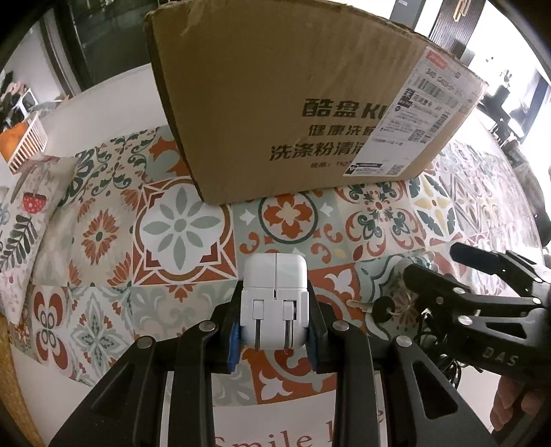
pixel 325,57 depth value (centimeters): 7
pixel 213,210 → pixel 409,339 length (centimeters): 16
estimated depth of pixel 394,134 (centimeters): 13
camera depth of pixel 330,148 (centimeters): 13
pixel 180,256 depth estimate (centimeters): 16
